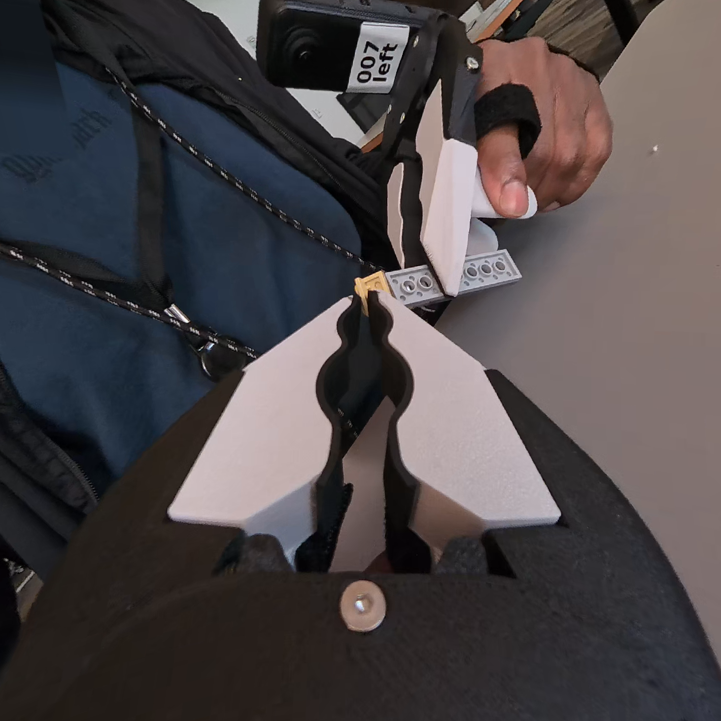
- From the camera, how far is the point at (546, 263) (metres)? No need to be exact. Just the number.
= 0.25
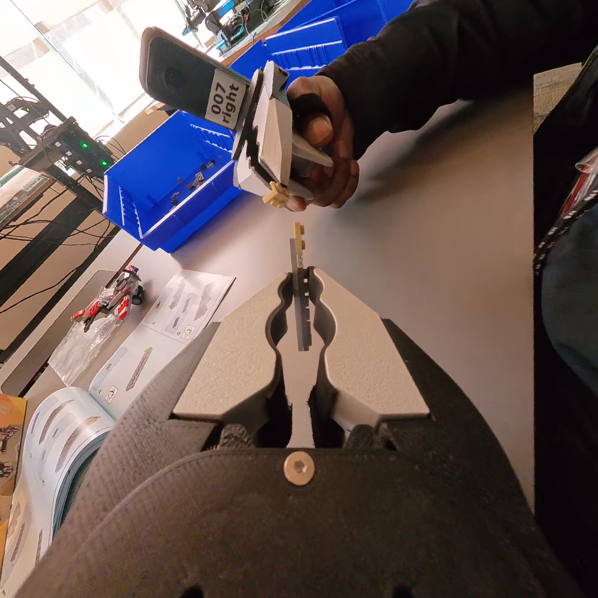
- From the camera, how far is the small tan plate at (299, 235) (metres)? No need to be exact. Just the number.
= 0.13
